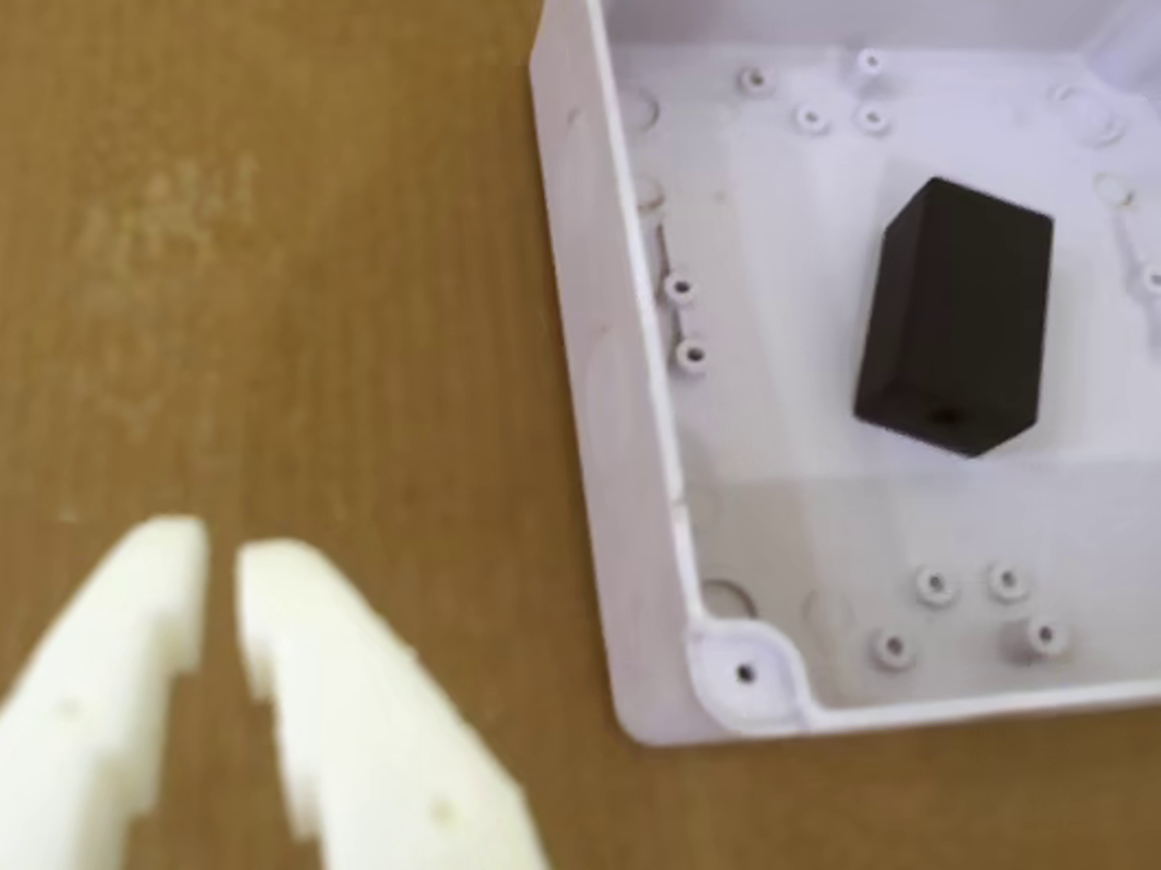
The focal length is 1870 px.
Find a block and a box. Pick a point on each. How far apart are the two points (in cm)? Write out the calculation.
Block: at (956, 318), depth ≈ 25.2 cm
Box: at (617, 346), depth ≈ 23.6 cm
Difference across the image ≈ 4.7 cm
Depth difference = 25.2 - 23.6 = 1.6 cm
Distance = √(difference across the image² + depth difference²) = √(4.7² + 1.6²) = 5.0 cm
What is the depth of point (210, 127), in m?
0.276
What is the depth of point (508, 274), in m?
0.269
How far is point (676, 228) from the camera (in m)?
0.270
